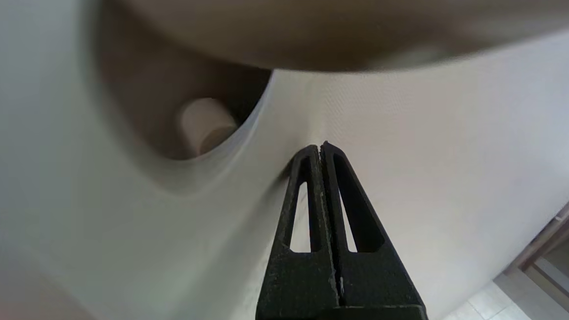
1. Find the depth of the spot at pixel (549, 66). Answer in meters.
0.267 meters
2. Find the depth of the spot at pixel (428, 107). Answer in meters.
0.205 meters
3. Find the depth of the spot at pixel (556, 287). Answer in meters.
0.976 meters
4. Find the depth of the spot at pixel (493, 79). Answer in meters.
0.229 meters
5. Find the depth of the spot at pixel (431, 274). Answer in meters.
0.531 meters
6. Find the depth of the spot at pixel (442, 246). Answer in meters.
0.453 meters
